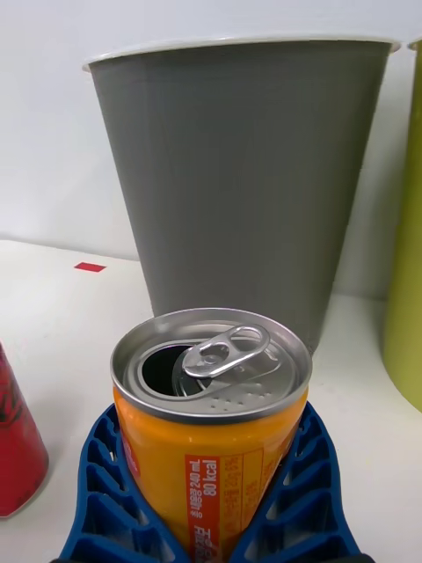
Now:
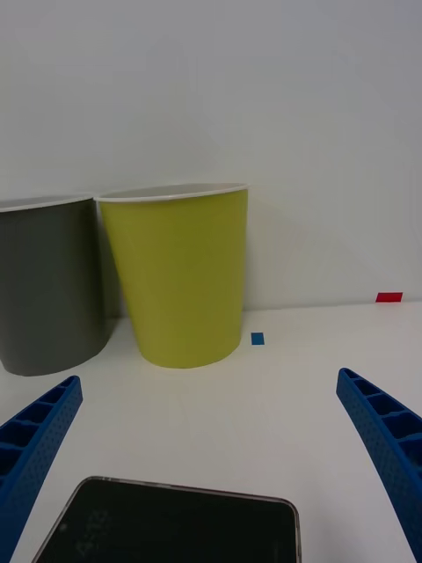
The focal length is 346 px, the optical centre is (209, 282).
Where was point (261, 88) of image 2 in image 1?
out of view
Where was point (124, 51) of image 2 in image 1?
out of view
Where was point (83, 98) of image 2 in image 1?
out of view
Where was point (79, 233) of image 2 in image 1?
[355, 129]
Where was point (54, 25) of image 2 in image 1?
out of view
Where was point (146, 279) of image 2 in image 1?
out of view
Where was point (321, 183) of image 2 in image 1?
out of view
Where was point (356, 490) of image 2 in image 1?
out of view
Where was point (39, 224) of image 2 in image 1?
[295, 91]
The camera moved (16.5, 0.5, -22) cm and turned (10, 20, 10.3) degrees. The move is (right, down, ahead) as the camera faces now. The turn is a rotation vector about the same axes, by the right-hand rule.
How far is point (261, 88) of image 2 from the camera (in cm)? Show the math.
Match in image 1: out of view, so can't triangulate
Depth: about 49.5 cm
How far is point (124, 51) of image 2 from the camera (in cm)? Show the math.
Match in image 1: out of view, so can't triangulate
Depth: about 48.4 cm
